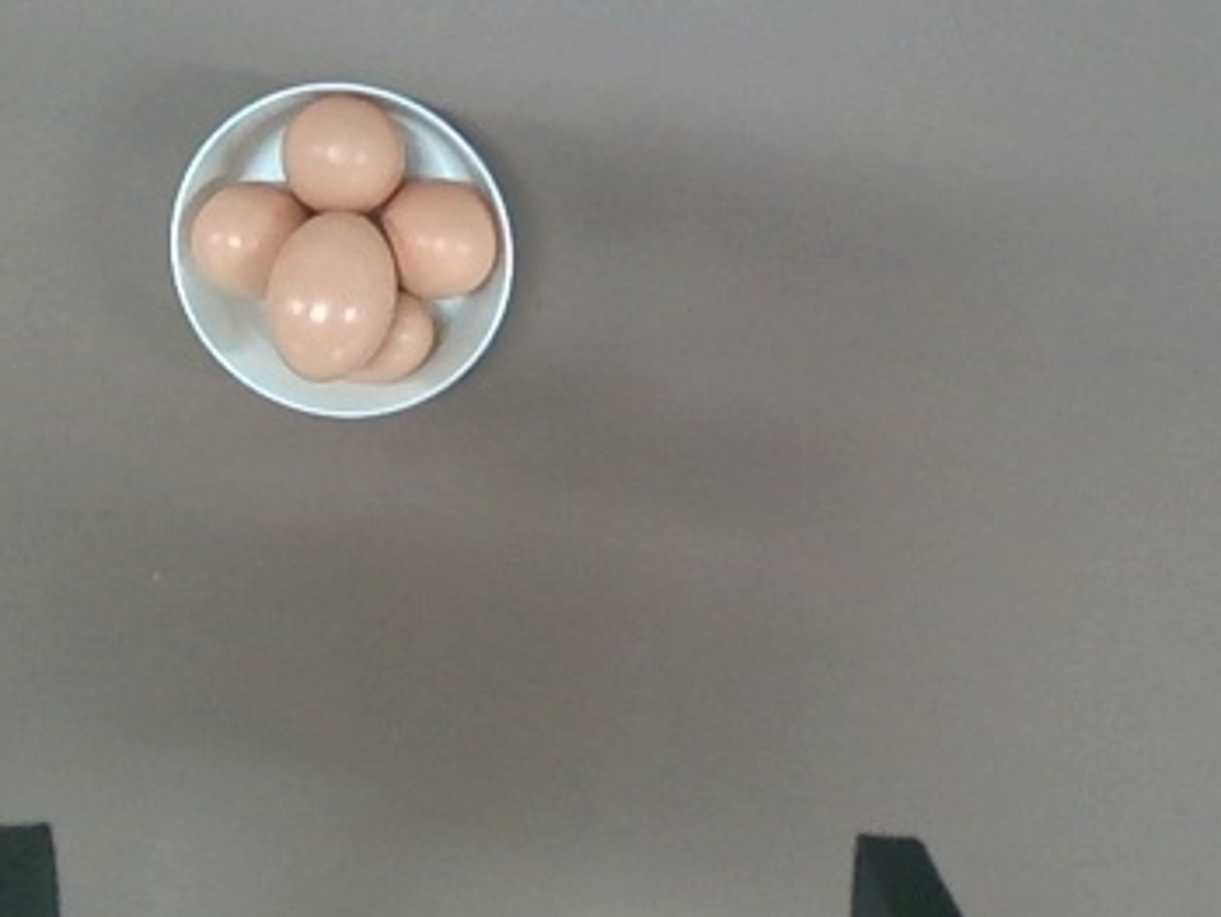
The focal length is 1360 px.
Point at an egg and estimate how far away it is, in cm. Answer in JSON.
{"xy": [333, 284], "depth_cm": 44.3}
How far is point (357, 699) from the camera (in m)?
0.574
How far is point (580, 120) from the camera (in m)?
0.499
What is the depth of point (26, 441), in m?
0.540
